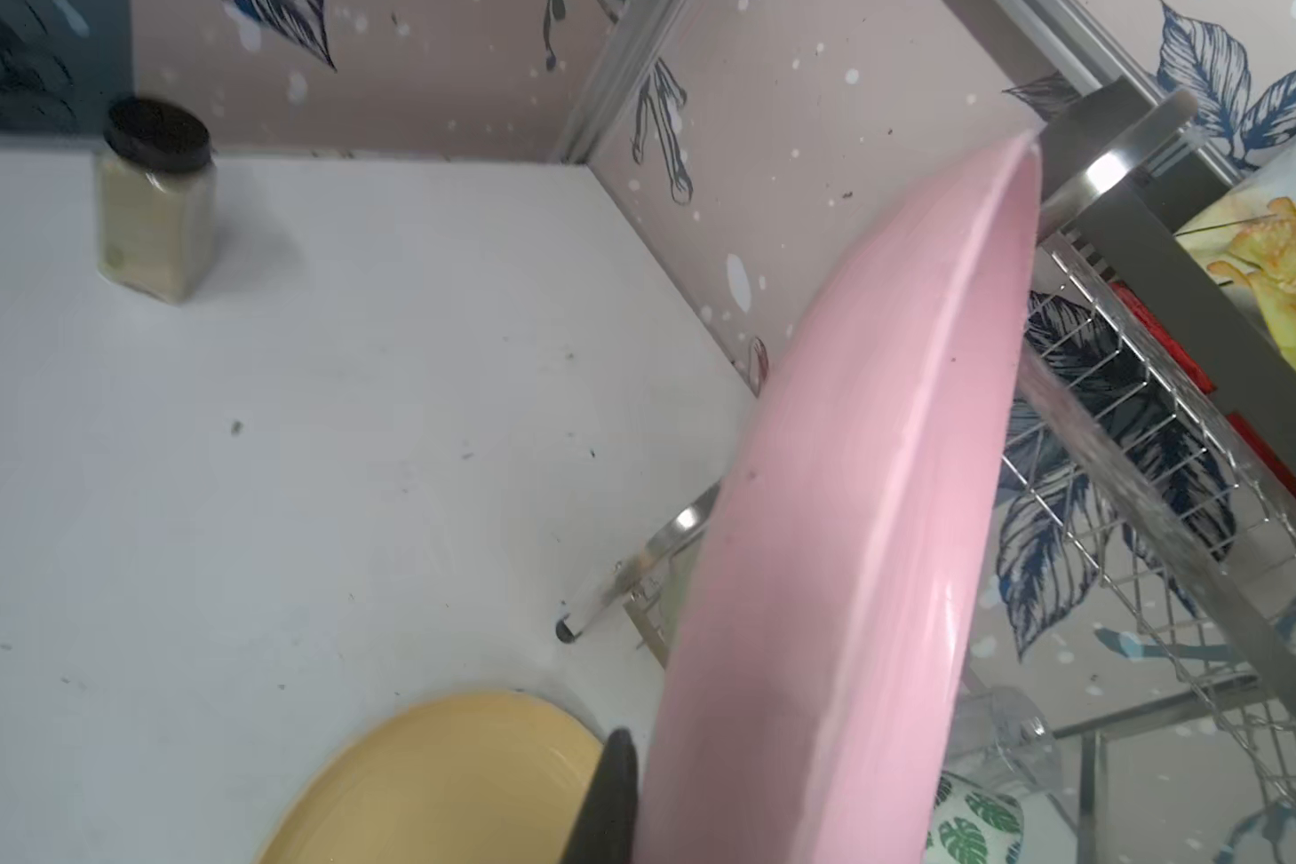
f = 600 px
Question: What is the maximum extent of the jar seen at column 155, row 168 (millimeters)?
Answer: 107

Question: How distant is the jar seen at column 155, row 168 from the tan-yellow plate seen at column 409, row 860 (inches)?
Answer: 14.0

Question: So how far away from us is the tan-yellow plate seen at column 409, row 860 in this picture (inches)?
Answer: 11.4

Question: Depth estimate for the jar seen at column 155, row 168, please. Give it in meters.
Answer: 0.317

